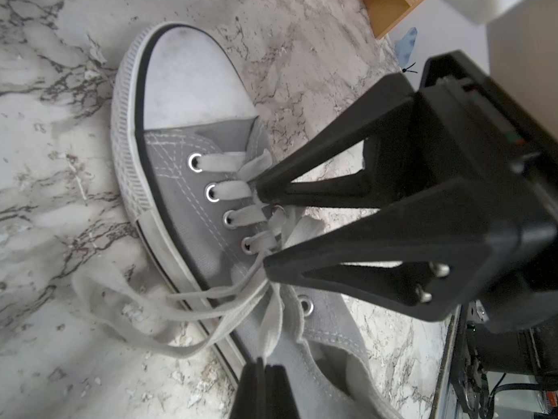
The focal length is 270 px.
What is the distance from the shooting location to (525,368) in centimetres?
36.7

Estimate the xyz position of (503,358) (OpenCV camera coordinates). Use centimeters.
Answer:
(30.5, 19.1, 38.4)

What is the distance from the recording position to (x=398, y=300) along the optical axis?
113mm

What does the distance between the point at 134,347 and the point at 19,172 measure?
8.6 cm

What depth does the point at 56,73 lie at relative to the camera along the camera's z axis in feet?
0.415

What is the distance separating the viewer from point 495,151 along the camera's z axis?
0.089 meters

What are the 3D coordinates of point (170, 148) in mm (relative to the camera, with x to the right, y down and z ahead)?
(-50, -26, 123)

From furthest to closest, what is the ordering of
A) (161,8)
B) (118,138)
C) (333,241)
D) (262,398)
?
(161,8)
(118,138)
(333,241)
(262,398)

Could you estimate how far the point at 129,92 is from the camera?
120 mm

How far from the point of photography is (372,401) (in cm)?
14.7

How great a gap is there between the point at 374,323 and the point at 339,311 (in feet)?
0.489

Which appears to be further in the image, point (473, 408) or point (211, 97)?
point (473, 408)

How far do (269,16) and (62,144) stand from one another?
0.233 m

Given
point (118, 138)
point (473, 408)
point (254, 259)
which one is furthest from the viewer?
point (473, 408)

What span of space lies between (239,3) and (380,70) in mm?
321

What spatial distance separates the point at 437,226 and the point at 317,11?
14.38 inches

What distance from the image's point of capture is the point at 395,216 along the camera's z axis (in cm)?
9.2

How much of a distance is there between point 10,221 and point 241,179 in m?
0.097

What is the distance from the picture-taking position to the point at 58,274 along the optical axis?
107mm

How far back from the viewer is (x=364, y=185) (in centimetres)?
14.3

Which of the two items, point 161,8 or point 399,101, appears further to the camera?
point 161,8

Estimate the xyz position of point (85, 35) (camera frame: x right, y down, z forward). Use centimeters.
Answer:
(-10.3, -8.6, 14.1)
